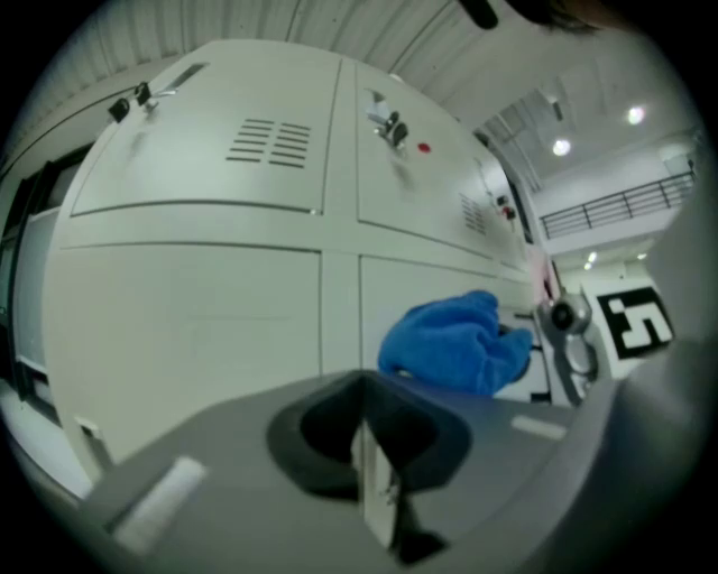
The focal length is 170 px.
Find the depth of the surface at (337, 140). 140 millimeters
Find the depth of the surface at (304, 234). 116 millimeters
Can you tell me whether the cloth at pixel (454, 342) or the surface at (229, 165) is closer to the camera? the cloth at pixel (454, 342)
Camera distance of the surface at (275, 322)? 101 millimeters
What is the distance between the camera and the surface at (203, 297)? 83 millimeters
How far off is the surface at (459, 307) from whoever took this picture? 80 millimeters
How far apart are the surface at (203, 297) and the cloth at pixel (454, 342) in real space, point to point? 142 millimeters
